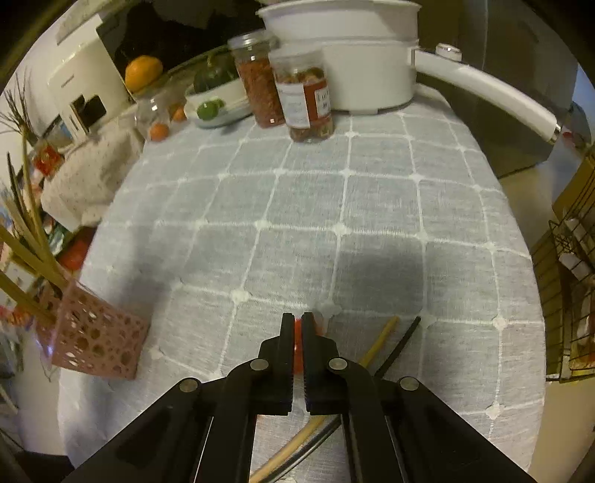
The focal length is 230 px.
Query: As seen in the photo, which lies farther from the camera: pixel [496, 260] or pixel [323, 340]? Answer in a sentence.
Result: I'd go with pixel [496, 260].
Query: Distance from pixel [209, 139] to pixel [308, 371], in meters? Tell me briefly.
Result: Around 0.356 m.
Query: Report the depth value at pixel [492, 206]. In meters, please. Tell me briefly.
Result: About 0.166 m from the camera.
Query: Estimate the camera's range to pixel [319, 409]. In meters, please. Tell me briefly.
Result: Roughly 0.066 m.
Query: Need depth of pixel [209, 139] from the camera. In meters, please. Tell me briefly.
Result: Looks like 0.305 m.
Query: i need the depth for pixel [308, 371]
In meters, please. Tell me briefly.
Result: Approximately 0.079 m.
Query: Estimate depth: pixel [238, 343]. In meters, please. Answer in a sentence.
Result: It's roughly 0.163 m from the lens.
